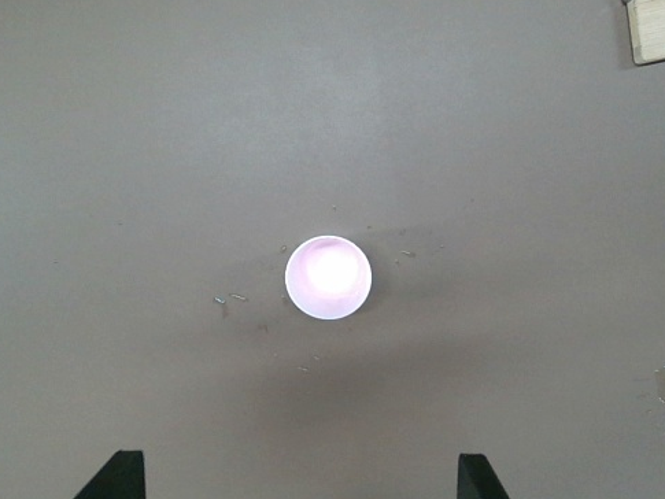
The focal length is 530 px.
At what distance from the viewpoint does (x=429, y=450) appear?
0.58 m

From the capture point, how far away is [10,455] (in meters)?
0.59

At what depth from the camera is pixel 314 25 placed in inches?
20.86

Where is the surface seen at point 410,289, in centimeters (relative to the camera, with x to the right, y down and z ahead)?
(8.3, 4.3, 56.1)

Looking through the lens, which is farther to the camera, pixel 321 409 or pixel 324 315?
pixel 321 409

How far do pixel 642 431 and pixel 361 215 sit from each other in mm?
391

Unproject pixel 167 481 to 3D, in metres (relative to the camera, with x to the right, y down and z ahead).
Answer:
(-0.186, 0.263, 0.592)

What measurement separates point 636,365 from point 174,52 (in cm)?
58.4

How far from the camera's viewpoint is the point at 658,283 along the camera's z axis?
1.814 ft

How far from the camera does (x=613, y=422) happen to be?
1.877ft

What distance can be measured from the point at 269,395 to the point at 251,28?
0.38 m

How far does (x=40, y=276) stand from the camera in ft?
1.86

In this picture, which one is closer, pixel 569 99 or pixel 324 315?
pixel 324 315

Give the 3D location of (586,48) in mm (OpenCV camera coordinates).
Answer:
(252, -199, 527)

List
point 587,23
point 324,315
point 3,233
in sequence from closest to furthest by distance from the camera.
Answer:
point 324,315 → point 587,23 → point 3,233

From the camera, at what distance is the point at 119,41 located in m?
0.54

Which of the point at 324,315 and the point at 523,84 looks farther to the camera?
the point at 523,84

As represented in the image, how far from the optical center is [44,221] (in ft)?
1.84

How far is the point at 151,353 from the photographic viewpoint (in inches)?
22.65

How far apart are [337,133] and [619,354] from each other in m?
0.38

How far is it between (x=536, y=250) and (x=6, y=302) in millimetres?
570

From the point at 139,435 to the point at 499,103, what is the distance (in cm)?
52.5

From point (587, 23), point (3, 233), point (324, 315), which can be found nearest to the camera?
point (324, 315)
